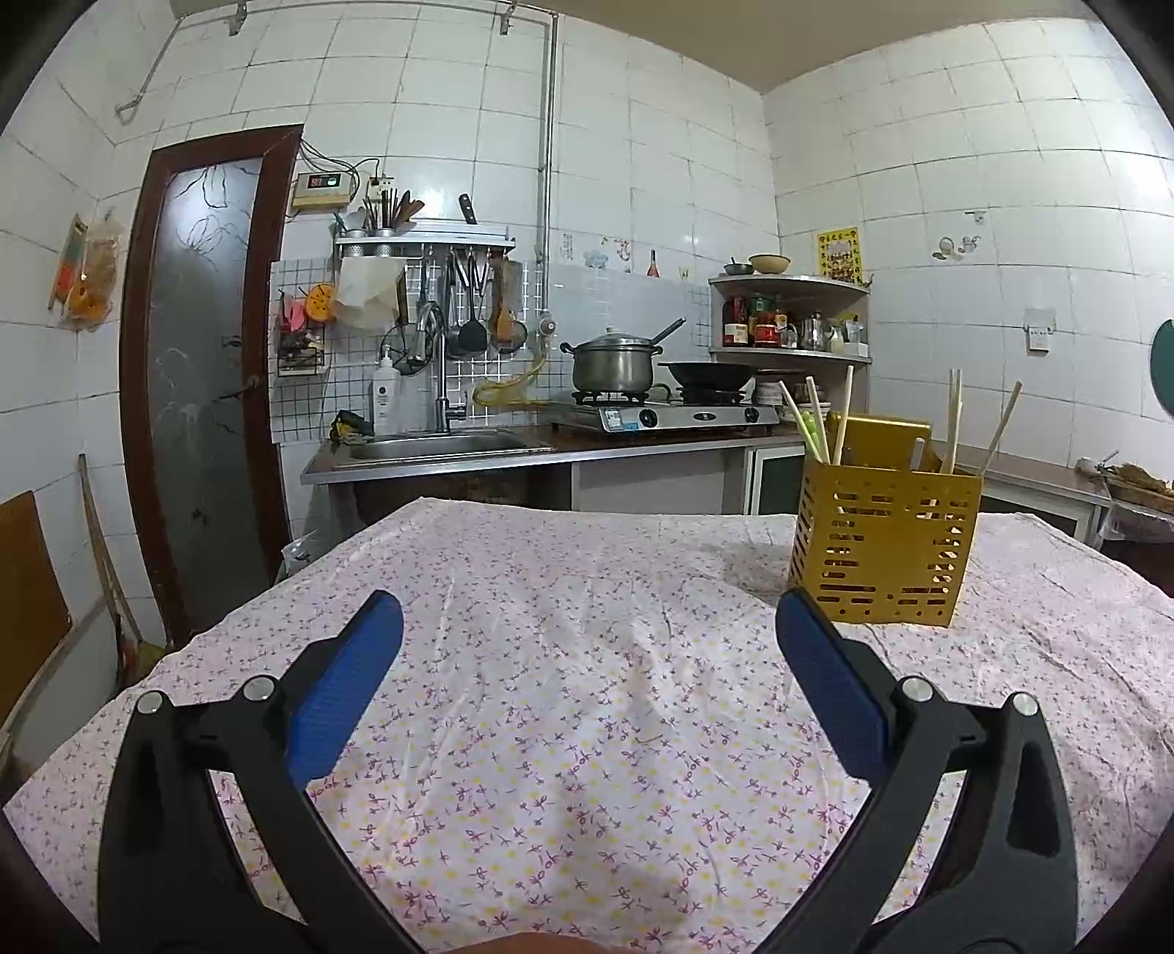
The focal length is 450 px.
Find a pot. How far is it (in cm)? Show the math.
Location: (609, 362)
Opposite edges: (622, 333), (630, 393)
Apparent span = sqrt((630 - 622)^2 + (393 - 333)^2) = 61 px
Actual span: about 18.0 cm
Distance from the camera = focal length * actual span / apparent span = 450 * 18.0 / 61 = 132.8 cm
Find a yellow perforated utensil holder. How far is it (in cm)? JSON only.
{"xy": [882, 541], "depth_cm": 29.5}
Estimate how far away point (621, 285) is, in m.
1.701
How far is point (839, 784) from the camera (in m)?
0.160
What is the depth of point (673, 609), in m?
0.347
